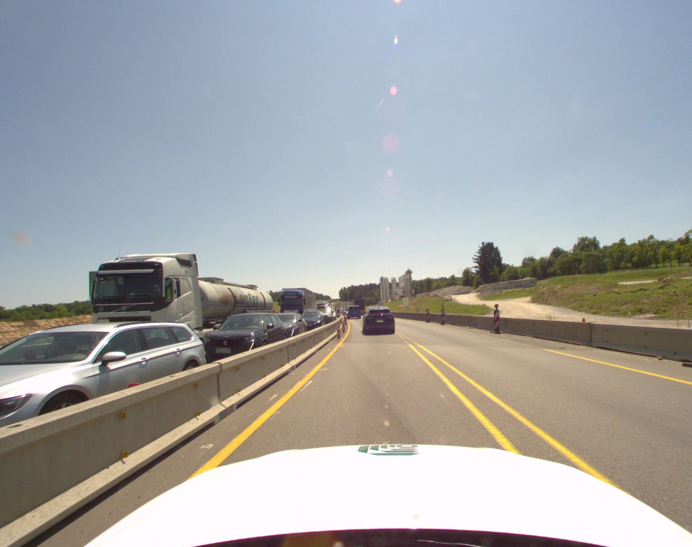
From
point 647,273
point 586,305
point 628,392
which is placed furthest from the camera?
point 647,273

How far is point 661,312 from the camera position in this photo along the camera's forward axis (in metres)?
27.9

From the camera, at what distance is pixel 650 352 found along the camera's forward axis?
8829 mm

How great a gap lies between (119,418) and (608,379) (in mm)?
7640

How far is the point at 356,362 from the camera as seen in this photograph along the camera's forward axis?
10.4 metres

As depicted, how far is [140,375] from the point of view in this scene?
4819 mm

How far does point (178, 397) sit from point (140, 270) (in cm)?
1031

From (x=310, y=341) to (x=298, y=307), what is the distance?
1113 inches

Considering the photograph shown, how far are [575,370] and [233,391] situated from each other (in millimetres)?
6929

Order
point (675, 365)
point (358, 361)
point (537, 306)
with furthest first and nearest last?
point (537, 306), point (358, 361), point (675, 365)

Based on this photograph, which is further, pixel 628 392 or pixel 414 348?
pixel 414 348

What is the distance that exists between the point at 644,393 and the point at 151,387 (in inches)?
283

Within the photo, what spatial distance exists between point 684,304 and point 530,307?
16.8 m

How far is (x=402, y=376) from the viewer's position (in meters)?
7.92

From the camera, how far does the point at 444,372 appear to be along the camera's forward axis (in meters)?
8.04

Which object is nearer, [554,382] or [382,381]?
[554,382]

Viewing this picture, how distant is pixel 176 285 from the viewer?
13640 mm

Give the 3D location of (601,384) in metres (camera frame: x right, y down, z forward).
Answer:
(4.62, 1.96, 6.05)

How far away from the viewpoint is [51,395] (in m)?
4.42

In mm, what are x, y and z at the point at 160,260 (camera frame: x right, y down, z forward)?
(-6460, -381, 13798)

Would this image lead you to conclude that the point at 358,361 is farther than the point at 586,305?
No

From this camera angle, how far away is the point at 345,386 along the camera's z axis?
717 centimetres

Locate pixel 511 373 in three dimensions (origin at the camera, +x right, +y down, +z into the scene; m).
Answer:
(3.59, 2.14, 7.48)
